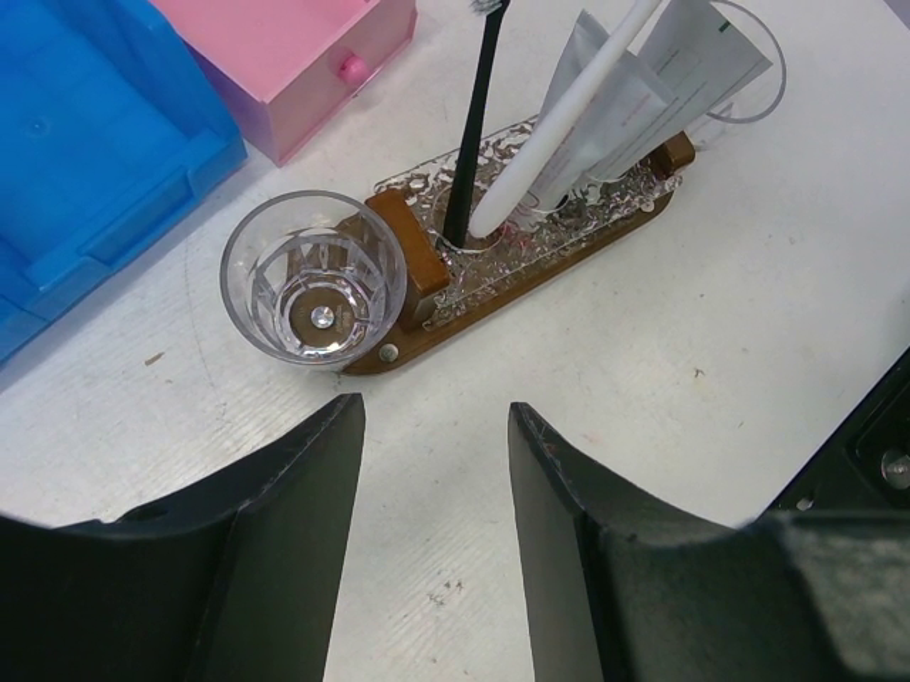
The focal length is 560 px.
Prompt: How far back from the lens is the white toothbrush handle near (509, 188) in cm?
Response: 25.0

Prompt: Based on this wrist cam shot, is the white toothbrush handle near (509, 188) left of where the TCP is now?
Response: No.

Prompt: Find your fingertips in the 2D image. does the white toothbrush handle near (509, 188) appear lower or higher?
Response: Higher.

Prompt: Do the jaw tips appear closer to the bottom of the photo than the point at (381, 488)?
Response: No.

